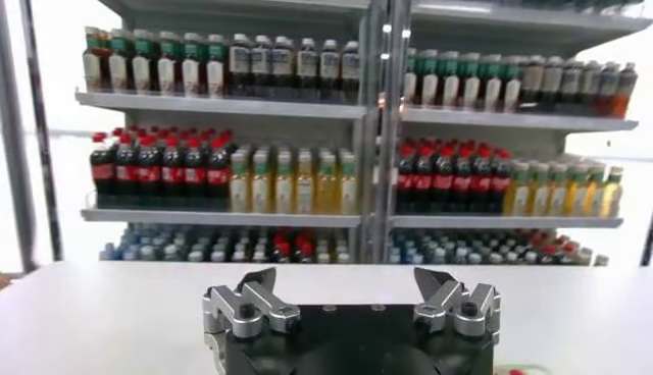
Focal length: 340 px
In this image, the depth of the spot at pixel (320, 258) is roughly 115.6cm.
The distance separating the spot at pixel (33, 222) and the spot at pixel (532, 182) is roughly 230.5cm.
The distance between the lens and the spot at pixel (532, 182) is 119.1cm.
From where the picture was taken, the spot at pixel (337, 69) is about 108.6cm away.
In this image, the depth of the spot at pixel (368, 168) is roughly 107.3cm.
